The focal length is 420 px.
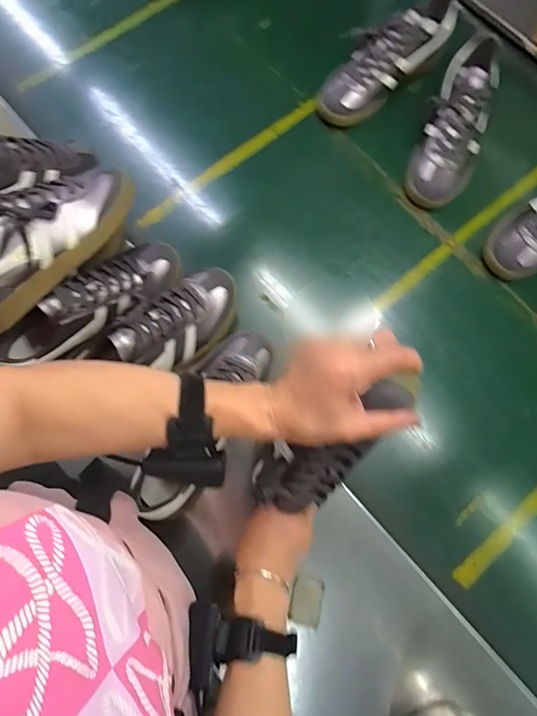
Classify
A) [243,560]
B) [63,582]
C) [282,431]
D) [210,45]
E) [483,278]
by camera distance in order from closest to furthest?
[63,582], [282,431], [243,560], [483,278], [210,45]

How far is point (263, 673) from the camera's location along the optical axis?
0.364 meters

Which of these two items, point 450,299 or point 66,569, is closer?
point 66,569

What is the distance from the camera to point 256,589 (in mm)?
413

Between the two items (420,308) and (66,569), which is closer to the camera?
(66,569)

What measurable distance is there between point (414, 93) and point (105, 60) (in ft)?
1.893

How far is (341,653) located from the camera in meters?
0.571

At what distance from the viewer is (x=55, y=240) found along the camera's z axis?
492 millimetres

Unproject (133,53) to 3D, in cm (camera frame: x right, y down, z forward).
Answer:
(-25.2, -56.9, 78.4)

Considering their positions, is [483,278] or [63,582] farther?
[483,278]

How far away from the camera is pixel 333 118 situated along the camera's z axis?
2.365 ft

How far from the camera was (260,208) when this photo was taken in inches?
28.52

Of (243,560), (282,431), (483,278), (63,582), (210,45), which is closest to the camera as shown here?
(63,582)

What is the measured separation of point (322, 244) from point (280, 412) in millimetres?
486

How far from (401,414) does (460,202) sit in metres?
0.779

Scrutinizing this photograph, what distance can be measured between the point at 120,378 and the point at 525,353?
60.6 cm

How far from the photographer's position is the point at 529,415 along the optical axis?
637mm

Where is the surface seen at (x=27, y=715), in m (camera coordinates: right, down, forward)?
(-0.105, 0.156, 0.182)

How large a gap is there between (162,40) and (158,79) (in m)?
0.075

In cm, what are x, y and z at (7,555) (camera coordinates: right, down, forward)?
(-12.7, 9.7, 20.5)

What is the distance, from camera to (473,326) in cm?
68.1

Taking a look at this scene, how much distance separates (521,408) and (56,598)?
65.5cm

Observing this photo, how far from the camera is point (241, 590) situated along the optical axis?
419mm
